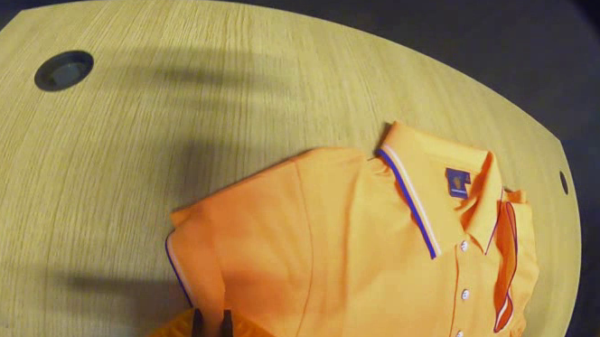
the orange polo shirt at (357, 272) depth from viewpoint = 0.190 m
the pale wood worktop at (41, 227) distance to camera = 0.122 m
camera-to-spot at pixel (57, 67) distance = 0.175 m
